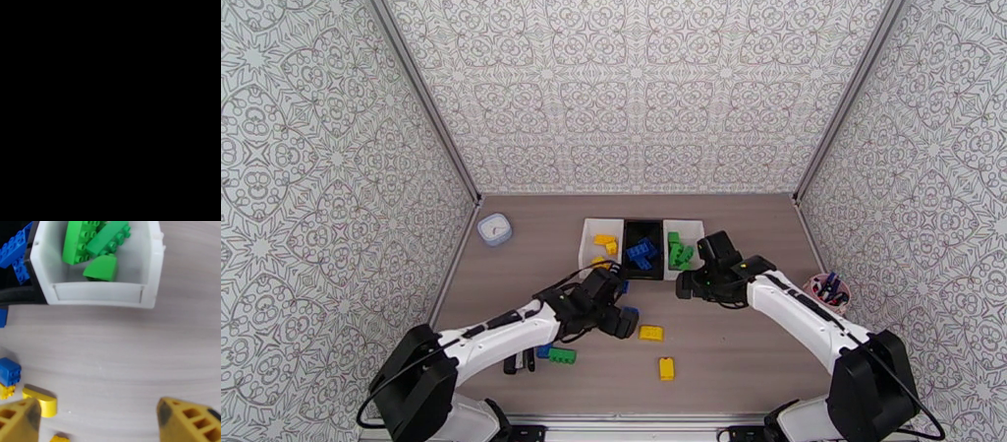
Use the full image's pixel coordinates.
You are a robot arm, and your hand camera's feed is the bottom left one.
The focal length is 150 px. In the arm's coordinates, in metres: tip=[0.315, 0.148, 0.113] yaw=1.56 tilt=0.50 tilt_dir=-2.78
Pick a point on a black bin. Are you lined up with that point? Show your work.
Black bin: at (3, 296)
Going straight down, the gripper lands at: (118, 369)
Offset right in the picture ≈ -0.151 m
Offset up in the picture ≈ 0.099 m
Picture right, in the arm's axes = (cos(yaw), sin(yaw)) = (cos(1.56), sin(1.56)) = (0.011, 1.000)
Picture up, in the arm's axes = (-sin(yaw), cos(yaw)) = (-1.000, 0.011)
Move = offset right × picture right + offset up × picture up = -0.151 × (0.011, 1.000) + 0.099 × (-1.000, 0.011) = (-0.101, -0.150) m
Goal = tip + move = (0.315, 0.148) + (-0.101, -0.150) = (0.214, -0.002) m
Distance to move = √((-0.101)² + (-0.150)²) = 0.181 m
Lined up (within 0.02 m)? 0.181 ≥ 0.02, so no
